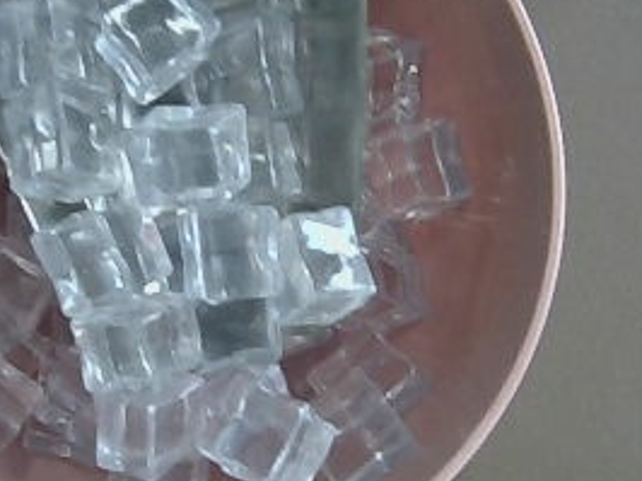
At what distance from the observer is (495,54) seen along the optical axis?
0.300 meters

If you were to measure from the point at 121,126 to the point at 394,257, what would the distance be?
0.100 metres

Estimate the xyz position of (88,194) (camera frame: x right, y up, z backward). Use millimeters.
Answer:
(-56, 11, -266)

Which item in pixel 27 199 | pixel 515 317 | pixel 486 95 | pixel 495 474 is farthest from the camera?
pixel 495 474

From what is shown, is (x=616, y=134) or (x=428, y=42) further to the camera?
(x=616, y=134)

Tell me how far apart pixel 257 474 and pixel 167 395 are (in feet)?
0.097

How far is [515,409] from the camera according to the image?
376 millimetres

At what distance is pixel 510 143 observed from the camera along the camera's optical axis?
302mm

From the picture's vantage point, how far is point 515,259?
29.7 cm

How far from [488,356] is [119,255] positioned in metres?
0.098

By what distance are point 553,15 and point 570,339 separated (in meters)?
0.110

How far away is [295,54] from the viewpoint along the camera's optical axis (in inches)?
11.17

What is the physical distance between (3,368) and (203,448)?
2.48 inches

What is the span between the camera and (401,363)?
12.12 inches

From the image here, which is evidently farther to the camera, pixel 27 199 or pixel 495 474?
pixel 495 474

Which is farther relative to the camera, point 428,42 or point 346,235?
point 428,42

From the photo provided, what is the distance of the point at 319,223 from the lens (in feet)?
0.899

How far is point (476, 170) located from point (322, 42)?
6.2cm

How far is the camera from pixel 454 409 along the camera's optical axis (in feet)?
0.942

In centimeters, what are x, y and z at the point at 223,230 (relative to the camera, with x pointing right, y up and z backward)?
(-2.4, 0.2, -26.9)

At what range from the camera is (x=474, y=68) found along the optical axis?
30.9 cm

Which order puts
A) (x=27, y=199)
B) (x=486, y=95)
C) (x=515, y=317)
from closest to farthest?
(x=27, y=199), (x=515, y=317), (x=486, y=95)

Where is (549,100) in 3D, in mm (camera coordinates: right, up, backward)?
(56, 35, -287)
